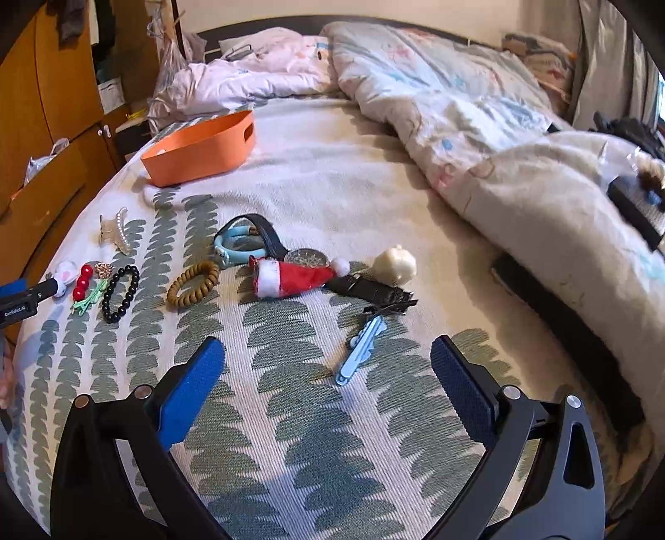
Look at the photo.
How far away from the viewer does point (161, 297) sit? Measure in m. 0.211m
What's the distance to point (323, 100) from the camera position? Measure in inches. 24.4in
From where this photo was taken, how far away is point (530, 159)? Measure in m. 0.200m
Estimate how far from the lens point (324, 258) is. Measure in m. 0.220m
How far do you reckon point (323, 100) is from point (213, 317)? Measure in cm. 67.5cm
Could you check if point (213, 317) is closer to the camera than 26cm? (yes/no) Yes
